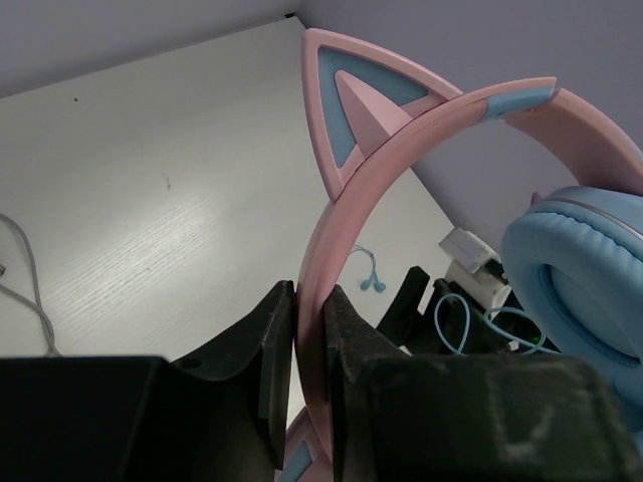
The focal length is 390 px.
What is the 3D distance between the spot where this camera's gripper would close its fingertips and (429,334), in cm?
27.0

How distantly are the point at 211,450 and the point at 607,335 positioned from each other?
0.14 meters

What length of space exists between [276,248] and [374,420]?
0.58 metres

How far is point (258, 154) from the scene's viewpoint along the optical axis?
643 mm

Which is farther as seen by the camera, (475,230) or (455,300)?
(475,230)

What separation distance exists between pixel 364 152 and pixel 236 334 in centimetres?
6.7

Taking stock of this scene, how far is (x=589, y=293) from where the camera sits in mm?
125

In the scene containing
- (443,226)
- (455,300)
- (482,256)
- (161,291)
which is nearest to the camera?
(482,256)

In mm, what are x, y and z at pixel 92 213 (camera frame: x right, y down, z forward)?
(-288, -41, 486)

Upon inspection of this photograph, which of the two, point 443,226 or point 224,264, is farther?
point 443,226

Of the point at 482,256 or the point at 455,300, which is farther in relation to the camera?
the point at 455,300

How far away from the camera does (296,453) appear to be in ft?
0.46

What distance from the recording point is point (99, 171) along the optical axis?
50.6 cm

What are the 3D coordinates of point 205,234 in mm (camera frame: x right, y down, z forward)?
(-168, -17, 553)

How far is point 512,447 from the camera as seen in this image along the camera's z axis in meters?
0.03

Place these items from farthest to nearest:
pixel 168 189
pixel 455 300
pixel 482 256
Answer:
pixel 168 189 → pixel 455 300 → pixel 482 256

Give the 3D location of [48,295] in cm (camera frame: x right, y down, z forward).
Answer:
(-30.9, 5.5, 43.5)

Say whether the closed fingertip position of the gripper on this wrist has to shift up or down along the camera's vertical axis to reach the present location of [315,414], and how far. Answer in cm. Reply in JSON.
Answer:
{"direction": "down", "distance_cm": 3.9}

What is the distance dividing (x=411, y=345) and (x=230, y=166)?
0.38m

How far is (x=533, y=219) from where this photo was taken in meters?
0.14

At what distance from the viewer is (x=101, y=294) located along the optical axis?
46.3cm

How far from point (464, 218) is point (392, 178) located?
75.7 cm

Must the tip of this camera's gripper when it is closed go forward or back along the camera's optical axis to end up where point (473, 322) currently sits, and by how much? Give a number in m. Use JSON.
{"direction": "forward", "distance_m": 0.186}

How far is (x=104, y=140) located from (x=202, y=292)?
242 millimetres

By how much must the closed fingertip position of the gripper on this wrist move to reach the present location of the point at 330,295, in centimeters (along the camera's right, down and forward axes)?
(0.8, -0.1, -2.4)

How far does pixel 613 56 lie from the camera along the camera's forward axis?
538 mm

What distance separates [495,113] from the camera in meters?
0.12
